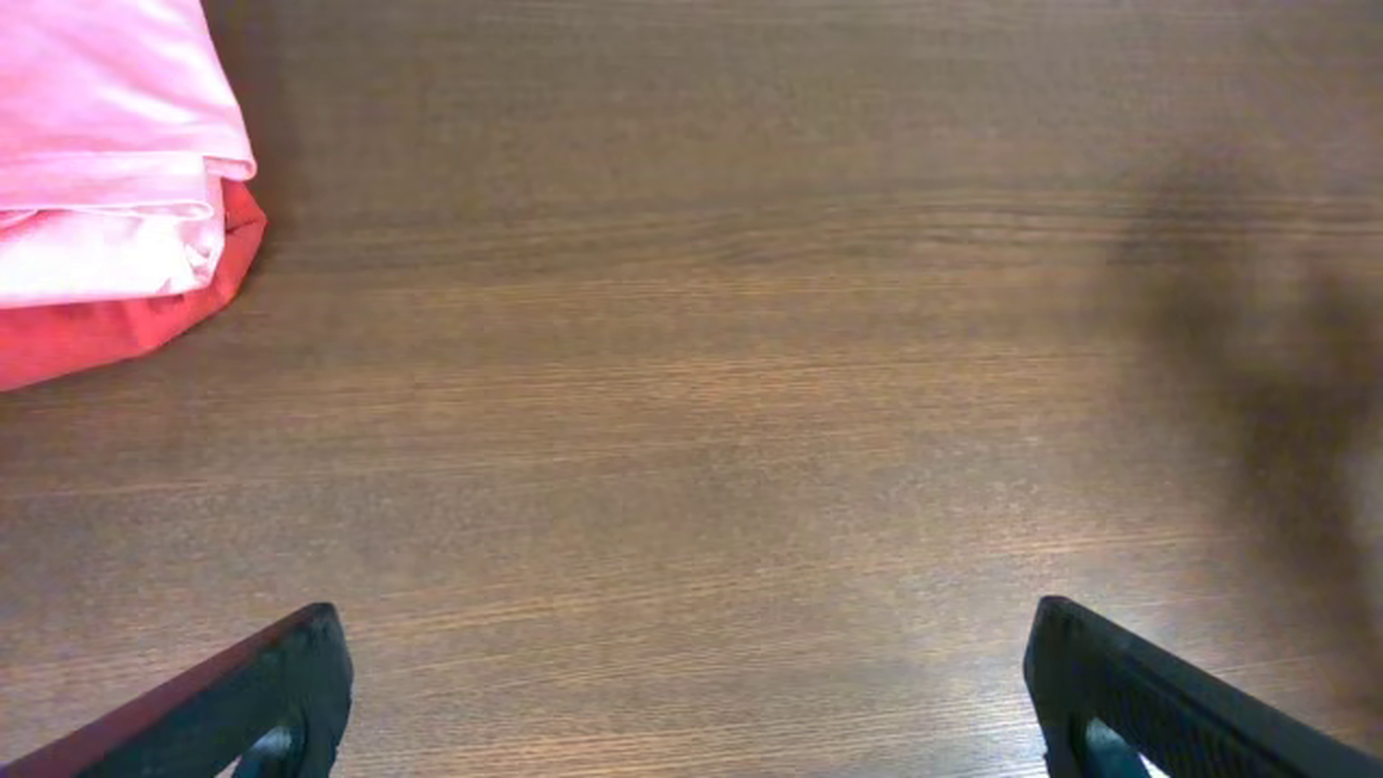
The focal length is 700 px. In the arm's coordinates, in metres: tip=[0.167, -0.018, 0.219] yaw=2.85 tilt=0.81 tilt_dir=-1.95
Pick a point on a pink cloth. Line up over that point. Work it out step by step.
Pink cloth: pixel (122, 128)
Going straight down, the gripper lands at: (639, 642)
Gap right in the image ≈ -0.244 m
Gap up in the image ≈ 0.214 m
Image right, in the arm's axes = (cos(yaw), sin(yaw)) = (cos(2.85), sin(2.85)) = (-0.958, 0.287)
Image up, in the arm's axes = (-sin(yaw), cos(yaw)) = (-0.287, -0.958)
Move = gap right × image right + gap up × image up = -0.244 × (-0.958, 0.287) + 0.214 × (-0.287, -0.958) = (0.172, -0.275) m
Target = tip + move = (0.167, -0.018) + (0.172, -0.275) = (0.339, -0.293) m
Distance to move = √(0.172² + (-0.275)²) = 0.324 m
Lined up already (within 0.02 m)? 0.324 ≥ 0.02, so no
